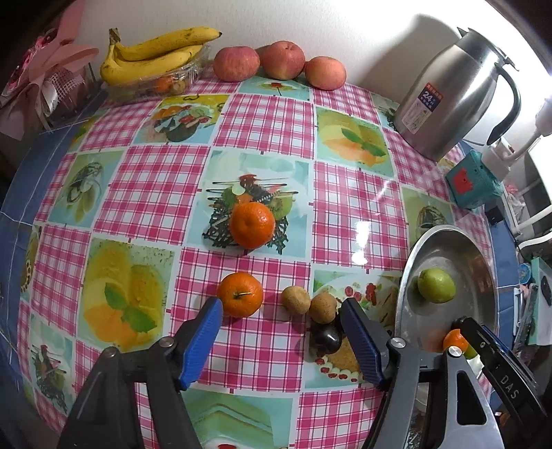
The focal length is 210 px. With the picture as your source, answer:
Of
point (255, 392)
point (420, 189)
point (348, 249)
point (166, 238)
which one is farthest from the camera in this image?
point (420, 189)

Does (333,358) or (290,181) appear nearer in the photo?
(333,358)

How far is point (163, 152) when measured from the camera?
0.698 ft

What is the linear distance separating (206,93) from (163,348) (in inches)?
13.60

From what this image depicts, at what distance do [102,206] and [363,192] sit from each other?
31.1cm

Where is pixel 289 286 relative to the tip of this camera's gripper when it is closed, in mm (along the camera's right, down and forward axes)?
(9, 1, 40)

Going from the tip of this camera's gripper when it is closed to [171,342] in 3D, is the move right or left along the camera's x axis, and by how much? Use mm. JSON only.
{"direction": "left", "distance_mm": 41}

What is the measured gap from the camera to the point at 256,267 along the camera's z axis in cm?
18.9

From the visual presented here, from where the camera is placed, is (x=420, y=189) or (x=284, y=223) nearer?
(x=284, y=223)

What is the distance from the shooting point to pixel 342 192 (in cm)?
22.6

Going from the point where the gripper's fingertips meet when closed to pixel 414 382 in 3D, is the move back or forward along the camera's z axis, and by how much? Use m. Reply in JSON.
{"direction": "back", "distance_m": 0.082}

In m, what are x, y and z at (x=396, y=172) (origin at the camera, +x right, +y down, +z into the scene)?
(0.163, -0.099, 0.252)

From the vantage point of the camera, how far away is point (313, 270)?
195 millimetres

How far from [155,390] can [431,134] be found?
0.416 m

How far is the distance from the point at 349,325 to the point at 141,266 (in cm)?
18.4

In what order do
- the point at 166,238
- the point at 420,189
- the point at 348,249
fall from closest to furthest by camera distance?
1. the point at 166,238
2. the point at 348,249
3. the point at 420,189

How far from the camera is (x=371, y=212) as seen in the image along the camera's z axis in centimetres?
22.4

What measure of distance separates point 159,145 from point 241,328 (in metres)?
0.234

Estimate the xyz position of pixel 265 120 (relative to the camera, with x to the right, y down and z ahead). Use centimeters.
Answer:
(-1.9, -16.1, 24.5)

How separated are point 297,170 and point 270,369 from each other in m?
0.205

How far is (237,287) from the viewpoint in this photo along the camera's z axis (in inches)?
6.03

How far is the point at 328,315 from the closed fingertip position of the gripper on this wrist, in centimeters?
5.6

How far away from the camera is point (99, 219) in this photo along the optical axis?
0.176 metres

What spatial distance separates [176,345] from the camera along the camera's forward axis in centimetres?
6.8

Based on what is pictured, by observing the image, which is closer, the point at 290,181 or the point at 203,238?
the point at 203,238

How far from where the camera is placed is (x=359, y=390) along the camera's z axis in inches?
6.38

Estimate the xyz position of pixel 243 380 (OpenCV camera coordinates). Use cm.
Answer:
(-3.1, 11.9, 15.5)
